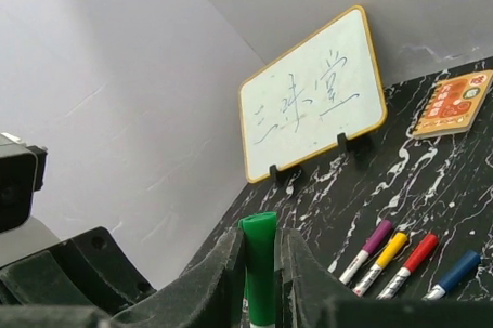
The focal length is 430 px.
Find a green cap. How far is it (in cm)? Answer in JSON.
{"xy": [258, 227], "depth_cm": 14.5}
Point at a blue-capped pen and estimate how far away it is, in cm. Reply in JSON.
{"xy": [470, 260], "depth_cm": 35.9}
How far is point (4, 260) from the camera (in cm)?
19.1
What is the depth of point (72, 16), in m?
0.726
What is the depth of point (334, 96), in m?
0.666
